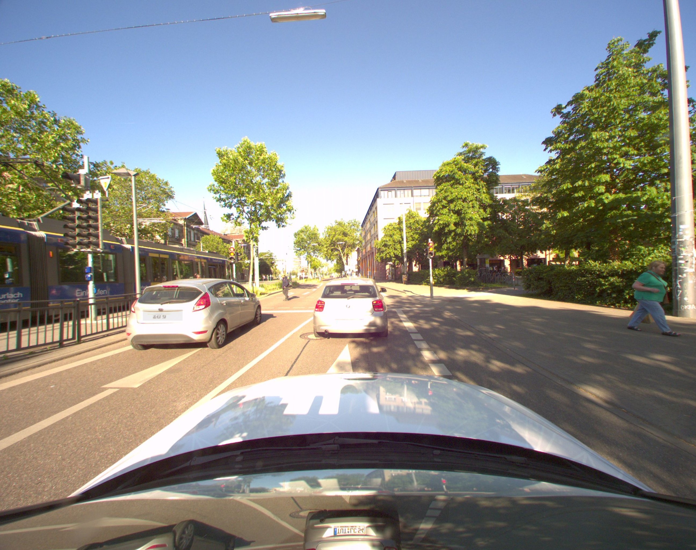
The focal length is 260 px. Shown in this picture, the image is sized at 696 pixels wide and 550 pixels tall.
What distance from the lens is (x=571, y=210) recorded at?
10528 mm

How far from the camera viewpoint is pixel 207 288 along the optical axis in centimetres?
546

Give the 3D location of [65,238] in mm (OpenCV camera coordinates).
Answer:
(-9975, -1202, 9036)

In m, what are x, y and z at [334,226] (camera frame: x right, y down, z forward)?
(-5.33, -13.83, 77.73)

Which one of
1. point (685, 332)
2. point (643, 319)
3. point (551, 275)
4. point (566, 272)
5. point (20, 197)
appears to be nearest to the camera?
point (685, 332)

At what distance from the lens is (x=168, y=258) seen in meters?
14.6

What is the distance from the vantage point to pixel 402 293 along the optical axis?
1987 cm

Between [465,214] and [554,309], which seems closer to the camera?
[554,309]

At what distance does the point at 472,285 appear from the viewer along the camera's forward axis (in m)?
19.7

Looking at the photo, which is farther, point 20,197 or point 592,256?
point 20,197

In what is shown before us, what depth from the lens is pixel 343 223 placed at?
79.1 m

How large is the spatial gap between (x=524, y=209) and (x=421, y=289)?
1847 cm

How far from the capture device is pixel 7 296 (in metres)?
7.38

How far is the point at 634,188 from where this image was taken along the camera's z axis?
10000 mm

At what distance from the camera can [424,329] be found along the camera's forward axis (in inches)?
269

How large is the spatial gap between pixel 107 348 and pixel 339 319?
4.83 metres

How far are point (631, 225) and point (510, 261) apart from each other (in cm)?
5490

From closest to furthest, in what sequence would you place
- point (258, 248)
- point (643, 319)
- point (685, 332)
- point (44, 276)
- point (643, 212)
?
point (685, 332) → point (643, 319) → point (44, 276) → point (643, 212) → point (258, 248)

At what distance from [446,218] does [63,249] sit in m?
21.2

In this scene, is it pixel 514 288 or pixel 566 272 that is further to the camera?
pixel 514 288

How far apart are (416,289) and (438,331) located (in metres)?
15.9

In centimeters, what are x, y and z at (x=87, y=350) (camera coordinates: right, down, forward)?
(-528, 152, 518)

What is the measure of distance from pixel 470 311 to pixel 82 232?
13493 mm
